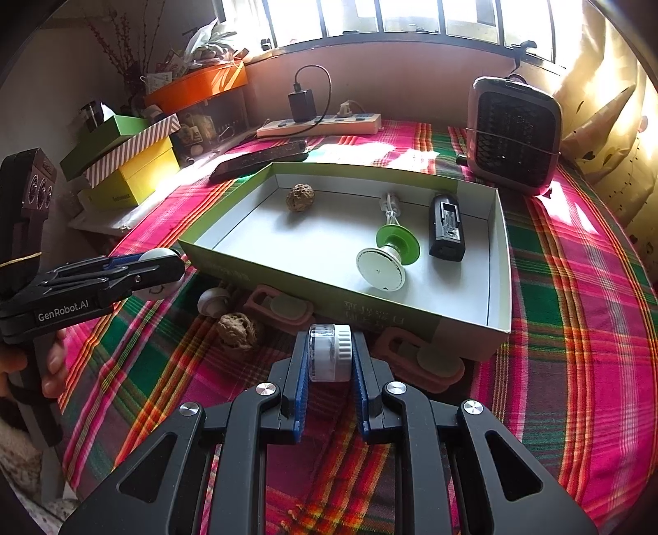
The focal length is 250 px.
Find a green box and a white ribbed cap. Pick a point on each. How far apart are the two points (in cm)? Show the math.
Green box: pixel (230, 268), depth ≈ 16.7 cm
White ribbed cap: pixel (344, 353), depth ≈ 10.5 cm
Gap across the image ≈ 8.4 cm
Depth gap = 16.7 − 10.5 = 6.2 cm
Distance = √(gap across the image² + depth gap²) = √(8.4² + 6.2²) = 10.4 cm
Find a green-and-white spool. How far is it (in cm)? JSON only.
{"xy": [389, 257], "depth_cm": 14.6}
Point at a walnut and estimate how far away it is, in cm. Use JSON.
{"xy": [239, 328], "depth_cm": 13.6}
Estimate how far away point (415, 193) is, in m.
0.219
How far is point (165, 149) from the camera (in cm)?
41.2
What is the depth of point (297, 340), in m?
0.110
